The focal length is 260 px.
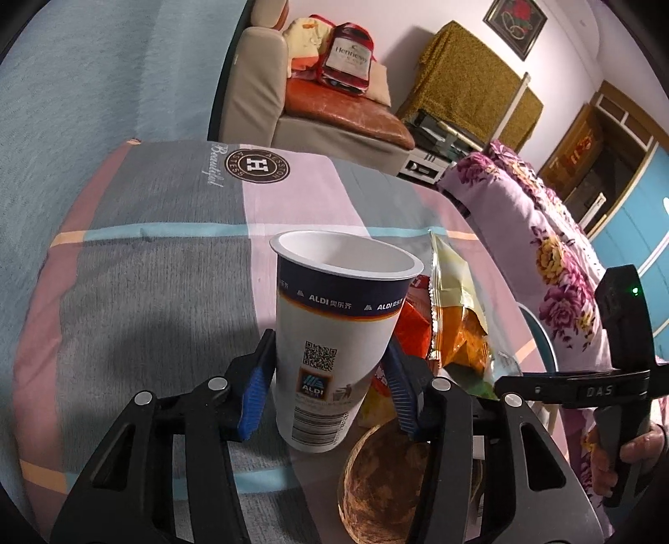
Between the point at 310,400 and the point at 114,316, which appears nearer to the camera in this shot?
the point at 310,400

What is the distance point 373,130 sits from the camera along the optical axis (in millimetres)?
983

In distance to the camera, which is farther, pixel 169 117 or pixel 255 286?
pixel 169 117

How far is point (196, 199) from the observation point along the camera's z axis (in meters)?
0.223

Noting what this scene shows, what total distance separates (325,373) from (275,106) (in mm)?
1027

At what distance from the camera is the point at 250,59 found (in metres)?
0.652

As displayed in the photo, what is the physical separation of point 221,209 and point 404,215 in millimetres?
238

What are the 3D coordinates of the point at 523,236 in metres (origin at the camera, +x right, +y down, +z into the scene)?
(0.536, -0.099, 0.548)

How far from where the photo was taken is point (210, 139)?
0.887 meters

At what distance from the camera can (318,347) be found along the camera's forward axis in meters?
0.086

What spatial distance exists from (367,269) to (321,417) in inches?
2.75

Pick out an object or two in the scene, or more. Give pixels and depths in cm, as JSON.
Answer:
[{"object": "sofa", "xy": [330, 112], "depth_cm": 89.9}, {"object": "floral quilt", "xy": [543, 234], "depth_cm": 50.2}, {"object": "brown coconut-shell bowl", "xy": [380, 481], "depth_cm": 12.8}, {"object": "cloth-covered table", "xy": [146, 293], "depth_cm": 15.3}]

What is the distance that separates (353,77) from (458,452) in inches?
55.58

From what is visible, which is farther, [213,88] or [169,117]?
[213,88]

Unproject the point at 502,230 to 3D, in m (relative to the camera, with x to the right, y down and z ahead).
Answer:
(0.505, -0.121, 0.607)

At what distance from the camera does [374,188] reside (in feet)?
1.161

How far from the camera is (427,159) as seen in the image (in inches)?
55.72

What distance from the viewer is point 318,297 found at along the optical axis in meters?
0.079
